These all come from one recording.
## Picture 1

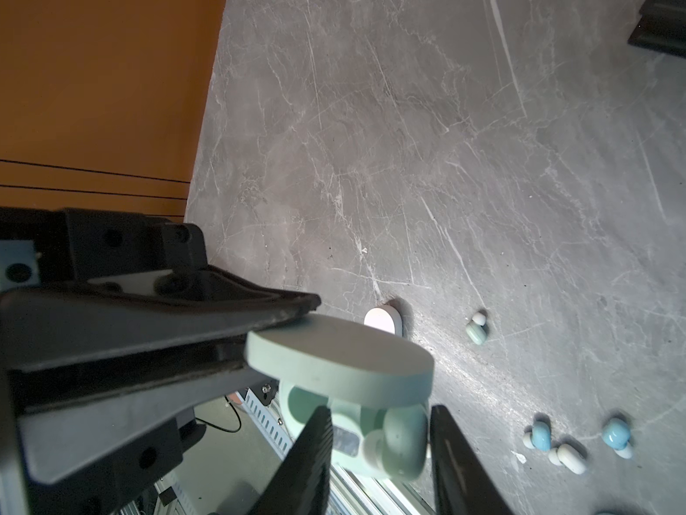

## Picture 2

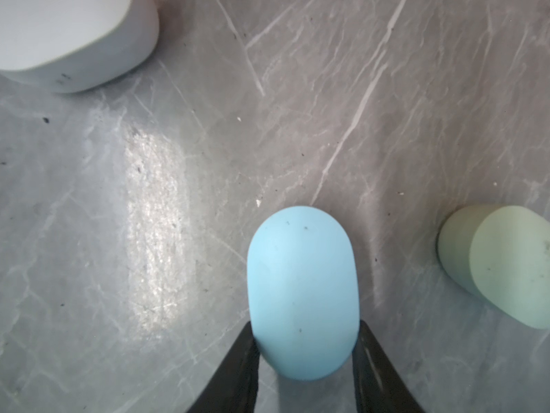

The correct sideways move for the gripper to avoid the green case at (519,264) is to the left.
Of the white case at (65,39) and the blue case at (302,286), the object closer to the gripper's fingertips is the blue case.
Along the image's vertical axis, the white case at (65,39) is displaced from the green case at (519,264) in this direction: up.
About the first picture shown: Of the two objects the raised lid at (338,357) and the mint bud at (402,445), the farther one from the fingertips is the raised lid.
